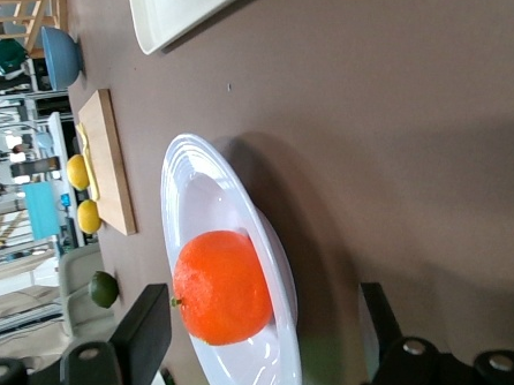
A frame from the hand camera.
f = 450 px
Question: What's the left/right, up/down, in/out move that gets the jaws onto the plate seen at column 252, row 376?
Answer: The gripper-frame move from the fingertips to the plate seen at column 252, row 376 is 1.6 centimeters left, 12.5 centimeters down and 13.5 centimeters forward.

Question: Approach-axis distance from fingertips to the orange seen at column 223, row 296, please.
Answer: Along where the gripper points, the separation between its tips and the orange seen at column 223, row 296 is 9.4 centimeters.

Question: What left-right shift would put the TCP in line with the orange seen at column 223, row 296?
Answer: The lateral move that lines the hand up with the orange seen at column 223, row 296 is 3.0 centimeters left.

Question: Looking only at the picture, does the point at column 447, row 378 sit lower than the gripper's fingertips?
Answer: Yes.

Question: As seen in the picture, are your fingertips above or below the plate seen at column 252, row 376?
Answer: In the picture, the fingertips are above the plate seen at column 252, row 376.

